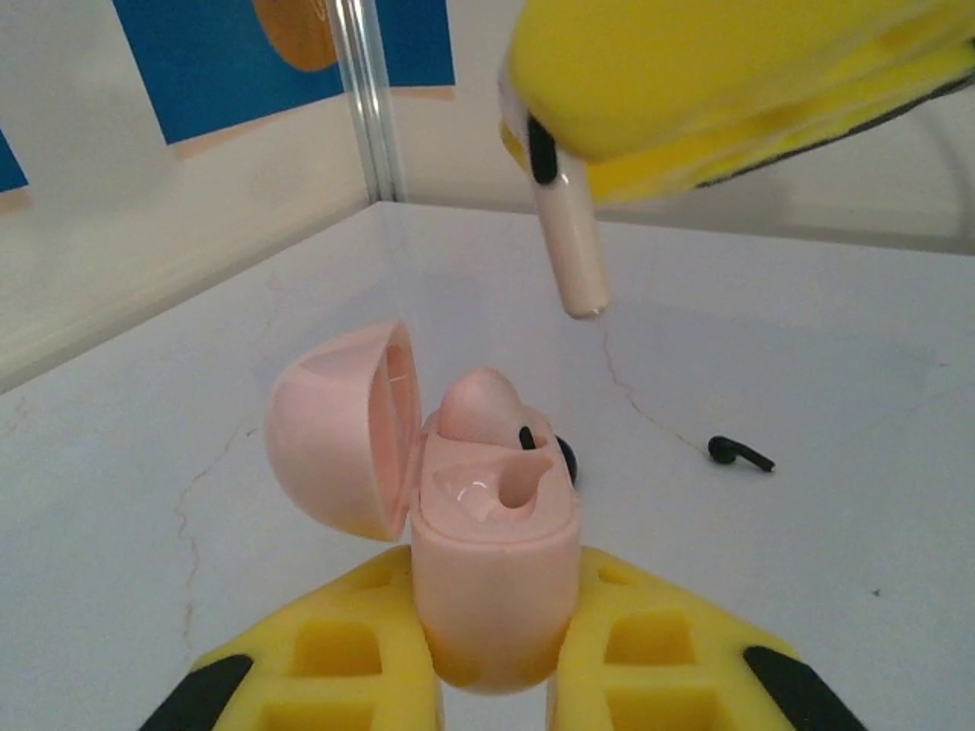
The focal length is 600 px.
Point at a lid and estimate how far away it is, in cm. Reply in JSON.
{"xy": [343, 411], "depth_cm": 6.7}
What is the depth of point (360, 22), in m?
0.702
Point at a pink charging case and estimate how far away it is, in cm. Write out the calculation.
Position in the image: (492, 503)
Opposite edges: (323, 346), (563, 630)
Span in pixels = √((563 - 323)² + (630 - 346)²) = 372 px
Real span ≈ 4.6 cm
Distance = focal length × real span / span in pixels = 600 × 4.6 / 372 = 7.4 cm
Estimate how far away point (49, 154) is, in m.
0.477
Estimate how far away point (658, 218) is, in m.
0.651
